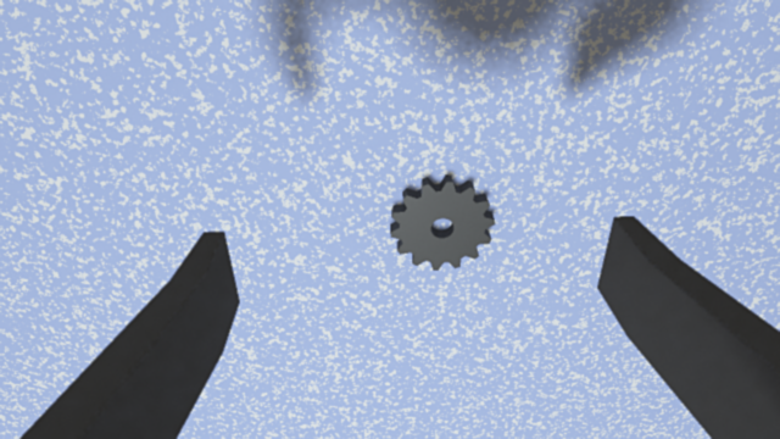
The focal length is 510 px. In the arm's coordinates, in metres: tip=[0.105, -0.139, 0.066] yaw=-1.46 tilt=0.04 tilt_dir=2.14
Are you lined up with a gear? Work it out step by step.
Gear: pixel (441, 207)
Where the gripper would land: (407, 125)
Error right in the picture ≈ 0.015 m
Error up in the picture ≈ -0.036 m
Picture right, in the arm's axes = (cos(yaw), sin(yaw)) = (cos(-1.46), sin(-1.46)) = (0.111, -0.994)
Picture up, in the arm's axes = (-sin(yaw), cos(yaw)) = (0.994, 0.111)
Move = error right * picture right + error up * picture up = 0.015 * (0.111, -0.994) + (-0.036) * (0.994, 0.111) = (-0.034, -0.019) m
New position = tip + move = (0.105, -0.139) + (-0.034, -0.019) = (0.071, -0.158) m
Distance to move = sqrt((-0.034)^2 + (-0.019)^2) = 0.039 m
Lined up (within 0.02 m)? 0.039 >= 0.02, so no
